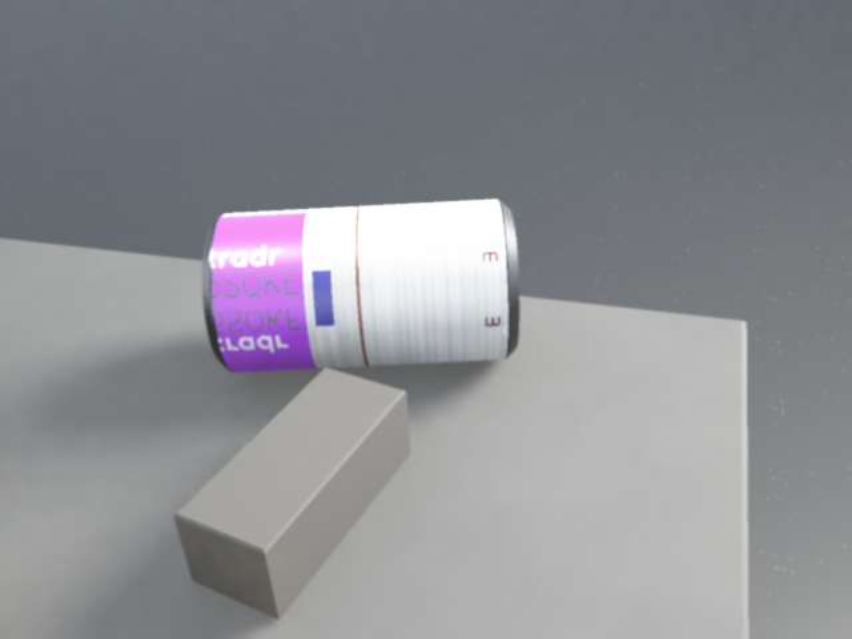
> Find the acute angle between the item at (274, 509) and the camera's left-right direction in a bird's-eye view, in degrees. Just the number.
62
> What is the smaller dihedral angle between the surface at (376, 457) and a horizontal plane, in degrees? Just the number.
90
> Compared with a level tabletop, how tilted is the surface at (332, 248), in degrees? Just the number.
31
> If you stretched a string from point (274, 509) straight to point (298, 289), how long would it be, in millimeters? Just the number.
98
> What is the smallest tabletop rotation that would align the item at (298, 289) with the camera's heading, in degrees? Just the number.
89
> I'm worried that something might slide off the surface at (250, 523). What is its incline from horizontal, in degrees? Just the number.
0
